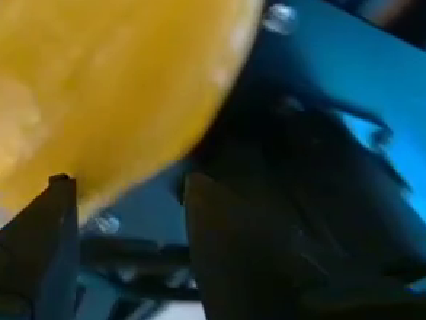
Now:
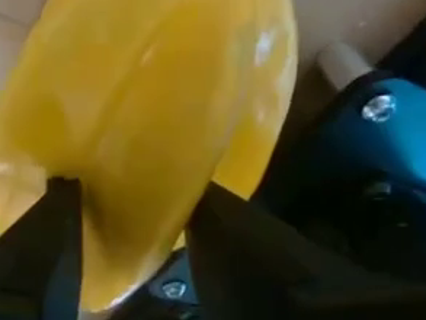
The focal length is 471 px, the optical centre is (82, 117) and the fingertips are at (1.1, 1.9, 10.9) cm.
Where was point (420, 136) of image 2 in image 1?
[324, 49]
